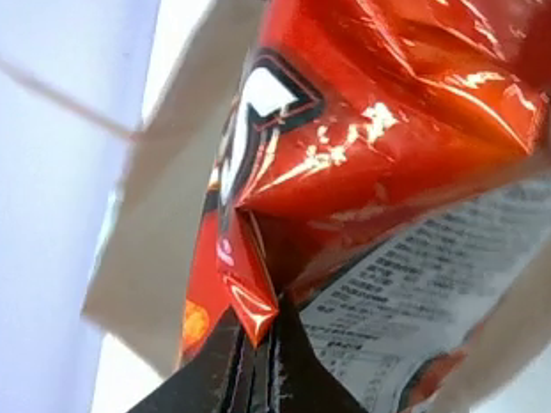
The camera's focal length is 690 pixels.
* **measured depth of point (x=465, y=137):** 10.1cm
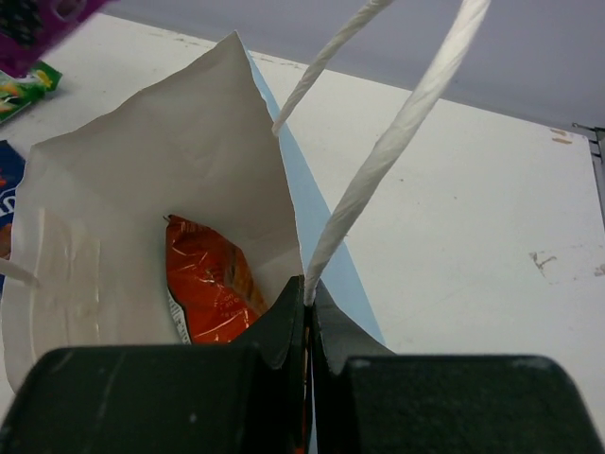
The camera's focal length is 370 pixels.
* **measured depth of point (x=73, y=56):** 56.1cm
